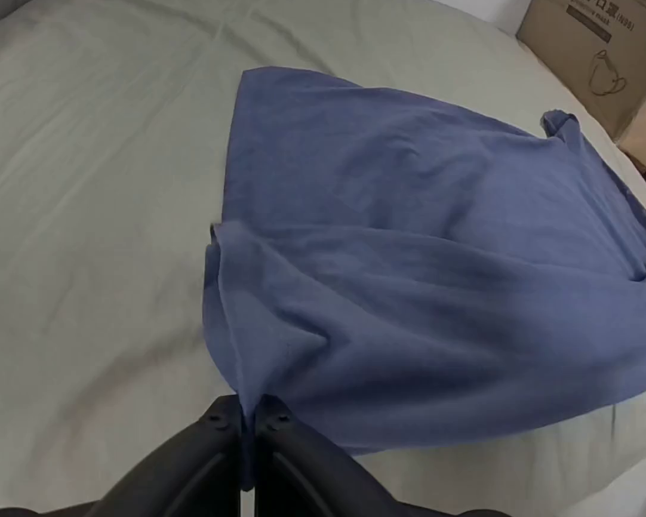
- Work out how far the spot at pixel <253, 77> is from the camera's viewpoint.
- 312 millimeters.
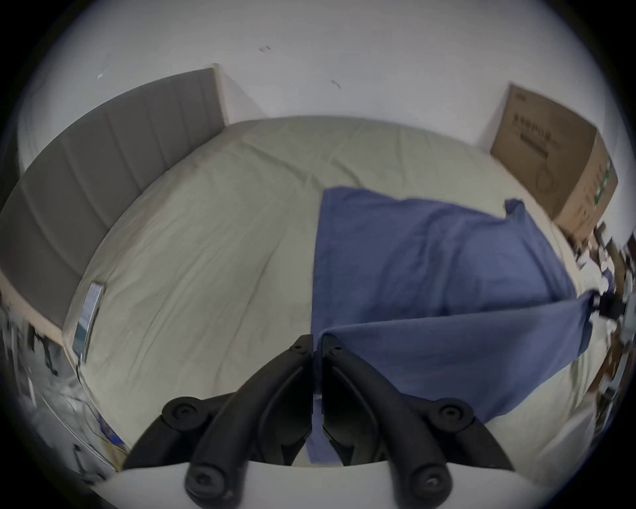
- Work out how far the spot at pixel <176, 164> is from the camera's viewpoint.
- 501 millimeters.
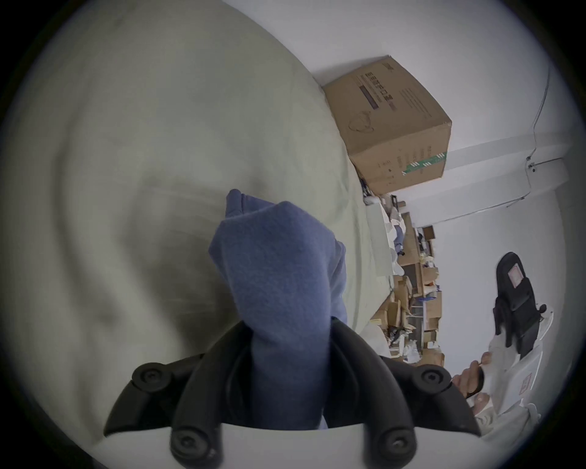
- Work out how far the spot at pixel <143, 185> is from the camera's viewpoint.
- 89 millimeters.
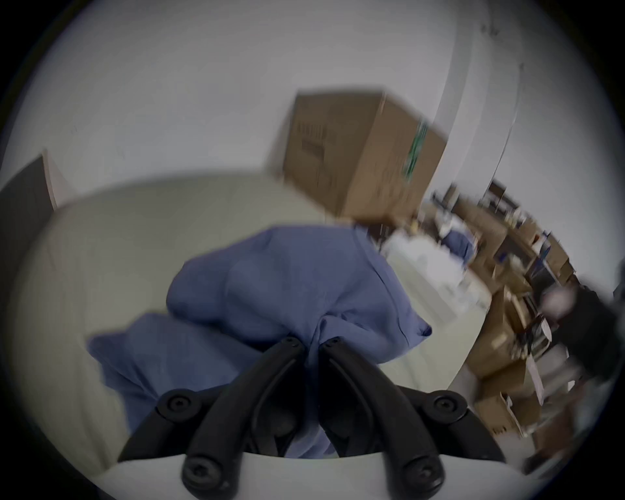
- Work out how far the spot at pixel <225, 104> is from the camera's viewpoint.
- 644 millimeters.
